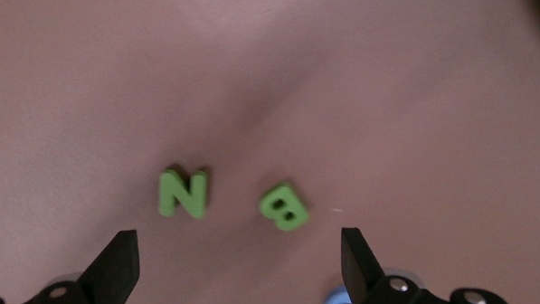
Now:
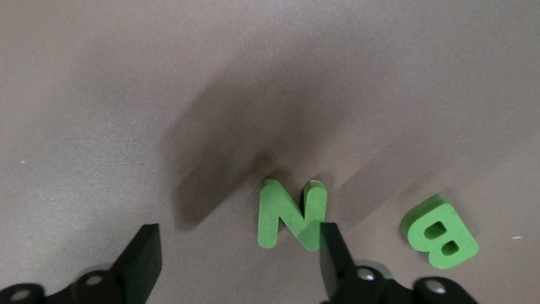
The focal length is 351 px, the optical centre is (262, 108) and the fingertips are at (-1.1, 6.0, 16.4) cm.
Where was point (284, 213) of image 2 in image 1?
[176, 191]
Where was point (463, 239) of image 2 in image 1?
[297, 210]
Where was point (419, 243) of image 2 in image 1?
[268, 213]
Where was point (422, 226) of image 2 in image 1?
[270, 202]
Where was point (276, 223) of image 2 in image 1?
[171, 199]
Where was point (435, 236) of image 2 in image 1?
[278, 208]
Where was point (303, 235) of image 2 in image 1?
[191, 207]
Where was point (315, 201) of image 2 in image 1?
[198, 184]
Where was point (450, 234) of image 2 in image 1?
[288, 207]
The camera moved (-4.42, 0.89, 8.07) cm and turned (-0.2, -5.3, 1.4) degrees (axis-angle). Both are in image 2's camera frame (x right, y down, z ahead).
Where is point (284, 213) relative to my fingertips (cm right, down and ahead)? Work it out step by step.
In image 1: (176, 191)
Lens distortion: small
With the camera's turn undone = (176, 191) rotated by (0.2, 5.3, -1.4) degrees = (212, 190)
Parallax in x = 212 - 284 = -72 px
Pixels from centre = 212 - 262 = -50 px
Depth = (focal length * move right - pixels from centre * move ahead) / parallax = (351 * (-4.42) - (-50) * 8.07) / (-72) = (-1551.42 - (-403.5)) / (-72) = -1147.92 / (-72) = 15.9 cm
Right of the camera = (x - centre x) * depth / focal length = (284 - 262) * 15.9 / 351 = 1.0 cm
Down from the camera = (y - centre y) * depth / focal length = (213 - 108) * 15.9 / 351 = 4.8 cm
From the fingertips = (right, down, depth) - fingertips = (1.0, 4.8, 15.9) - (-1.1, 6.0, 16.4) = (2.1, -1.2, -0.5) cm
Would closing now pinch that exact spot? maybe
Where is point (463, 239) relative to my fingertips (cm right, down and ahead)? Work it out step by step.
In image 1: (297, 210)
Lens distortion: small
With the camera's turn undone = (297, 210) rotated by (0.2, 5.3, -1.4) degrees = (333, 209)
Parallax in x = 333 - 463 = -130 px
Pixels from centre = 333 - 262 = 71 px
Depth = (focal length * move right - pixels from centre * move ahead) / parallax = (351 * (-4.42) - 71 * 8.07) / (-130) = (-1551.42 - 572.97) / (-130) = -2124.39 / (-130) = 16.3 cm
Right of the camera = (x - centre x) * depth / focal length = (463 - 262) * 16.3 / 351 = 9.3 cm
Down from the camera = (y - centre y) * depth / focal length = (239 - 108) * 16.3 / 351 = 6.1 cm
From the fingertips = (right, down, depth) - fingertips = (9.3, 6.1, 16.3) - (-1.1, 6.0, 16.4) = (10.4, 0.1, -0.1) cm
Would closing now pinch that exact spot? no
